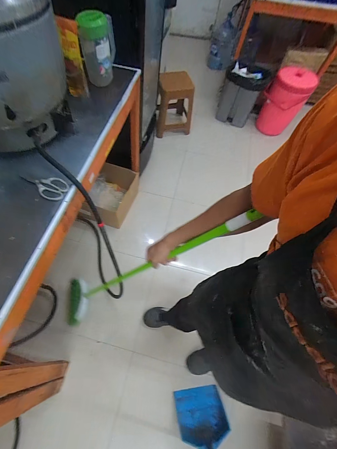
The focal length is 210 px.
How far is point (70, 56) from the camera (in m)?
0.897
